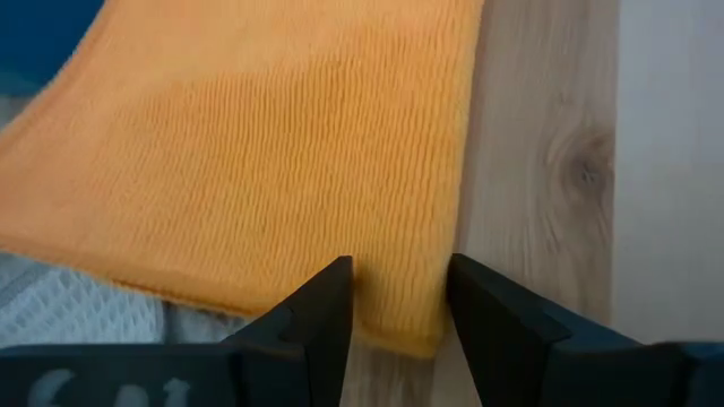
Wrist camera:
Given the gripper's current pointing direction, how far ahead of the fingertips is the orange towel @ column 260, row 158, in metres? It's 0.032 metres.
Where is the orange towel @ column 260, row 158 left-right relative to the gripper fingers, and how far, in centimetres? From here, 4.8 centimetres left.
